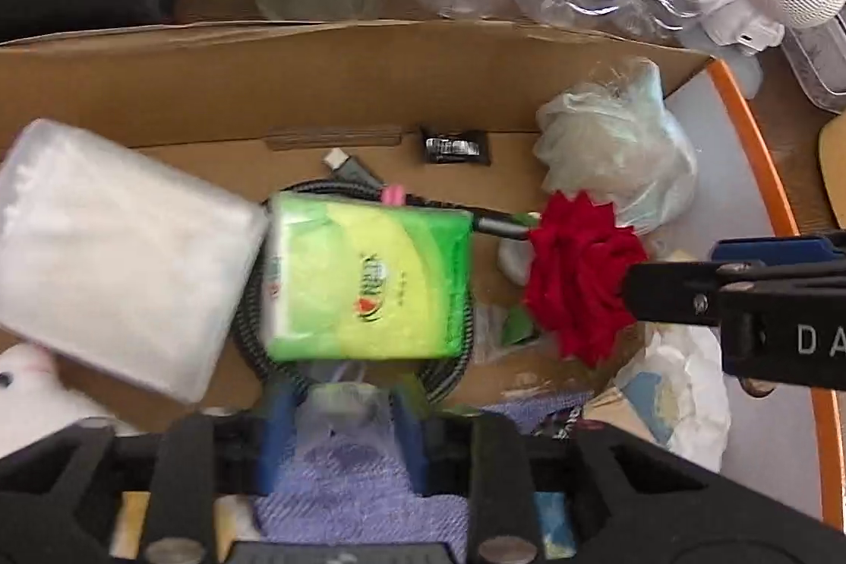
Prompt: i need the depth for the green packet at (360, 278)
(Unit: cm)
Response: 17.3 cm

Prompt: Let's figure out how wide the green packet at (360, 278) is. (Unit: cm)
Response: 6.6 cm

